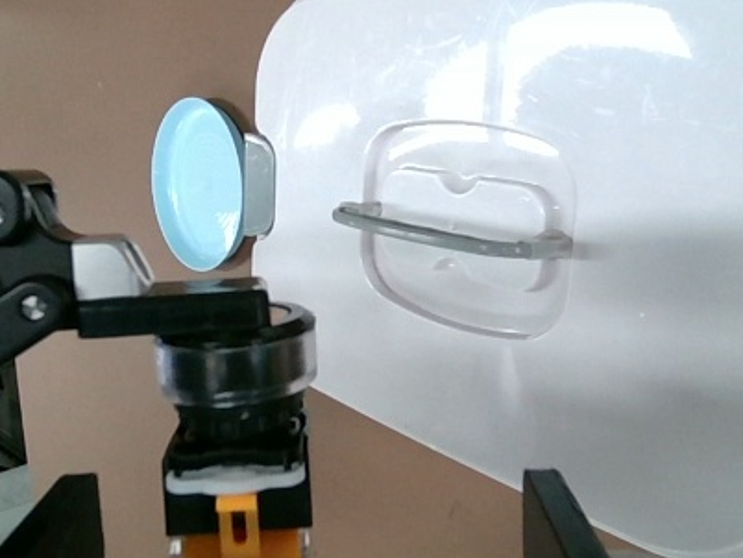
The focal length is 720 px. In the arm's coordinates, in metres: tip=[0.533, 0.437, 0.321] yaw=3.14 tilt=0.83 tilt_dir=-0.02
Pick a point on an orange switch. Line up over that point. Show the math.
Orange switch: pixel (235, 468)
Where the gripper would land: (312, 484)
Offset right in the picture ≈ -0.008 m
Offset up in the picture ≈ 0.006 m
Picture right, in the arm's axes = (cos(yaw), sin(yaw)) = (cos(3.14), sin(3.14)) = (-1.000, 0.002)
Picture up, in the arm's axes = (-sin(yaw), cos(yaw)) = (-0.002, -1.000)
Move = offset right * picture right + offset up * picture up = -0.008 * (-1.000, 0.002) + 0.006 * (-0.002, -1.000) = (0.008, -0.006) m
New position = tip + move = (0.533, 0.437) + (0.008, -0.006) = (0.541, 0.431) m
Distance to move = sqrt(0.008^2 + (-0.006)^2) = 0.010 m
Lined up already (within 0.02 m)? 0.010 < 0.02, so yes
